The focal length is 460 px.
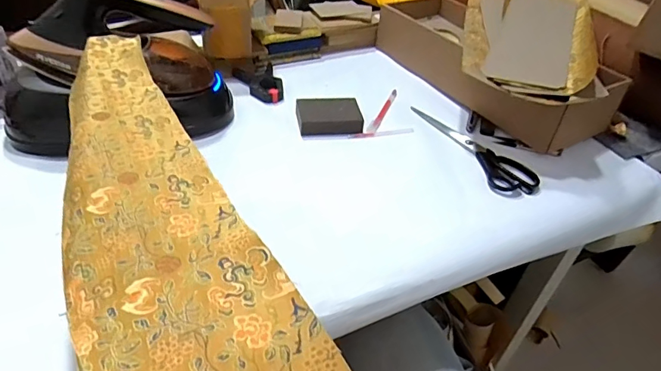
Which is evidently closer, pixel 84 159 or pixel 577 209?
pixel 84 159

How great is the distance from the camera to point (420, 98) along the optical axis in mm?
805

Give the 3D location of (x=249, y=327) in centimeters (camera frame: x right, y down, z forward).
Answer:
(-4.6, 8.1, 26.0)

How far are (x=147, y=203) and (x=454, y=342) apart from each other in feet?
2.383

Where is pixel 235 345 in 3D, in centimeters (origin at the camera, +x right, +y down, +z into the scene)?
(-5.2, 8.8, 25.3)

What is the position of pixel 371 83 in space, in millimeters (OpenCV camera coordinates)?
(74, -186, 835)

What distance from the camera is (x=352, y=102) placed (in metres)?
0.739

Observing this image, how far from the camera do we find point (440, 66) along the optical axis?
2.639 feet

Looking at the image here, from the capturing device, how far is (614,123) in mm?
788

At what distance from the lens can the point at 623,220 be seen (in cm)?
67.3

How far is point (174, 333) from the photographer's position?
10.17 inches

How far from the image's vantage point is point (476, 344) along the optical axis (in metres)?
0.907

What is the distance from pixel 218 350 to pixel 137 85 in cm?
30.4

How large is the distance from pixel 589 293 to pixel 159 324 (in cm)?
151.2

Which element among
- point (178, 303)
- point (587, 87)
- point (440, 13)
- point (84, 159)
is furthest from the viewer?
point (440, 13)

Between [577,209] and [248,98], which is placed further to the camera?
[248,98]

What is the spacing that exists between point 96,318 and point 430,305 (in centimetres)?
74.2

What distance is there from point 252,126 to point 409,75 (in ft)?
1.096

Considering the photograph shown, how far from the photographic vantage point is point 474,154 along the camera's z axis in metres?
0.686

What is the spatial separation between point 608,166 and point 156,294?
678 mm

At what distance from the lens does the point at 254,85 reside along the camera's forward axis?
77.4 cm

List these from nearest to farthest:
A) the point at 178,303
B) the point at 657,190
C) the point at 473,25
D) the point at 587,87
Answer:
the point at 178,303, the point at 587,87, the point at 657,190, the point at 473,25

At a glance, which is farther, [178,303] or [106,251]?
[106,251]
